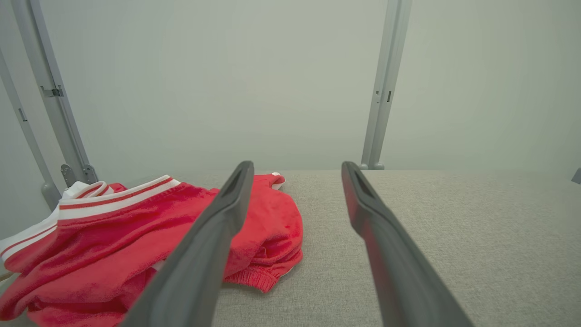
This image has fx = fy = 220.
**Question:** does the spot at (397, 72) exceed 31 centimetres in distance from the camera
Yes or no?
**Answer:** Yes.

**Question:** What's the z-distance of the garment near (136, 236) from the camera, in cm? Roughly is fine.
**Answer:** 20 centimetres.

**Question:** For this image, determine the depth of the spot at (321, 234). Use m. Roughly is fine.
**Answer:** 0.30 metres.

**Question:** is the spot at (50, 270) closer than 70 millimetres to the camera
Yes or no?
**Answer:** No.

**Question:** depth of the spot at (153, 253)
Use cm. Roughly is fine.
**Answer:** 19 centimetres.

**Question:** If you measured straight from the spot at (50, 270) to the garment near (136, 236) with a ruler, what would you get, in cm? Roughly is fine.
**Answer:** 7 centimetres.

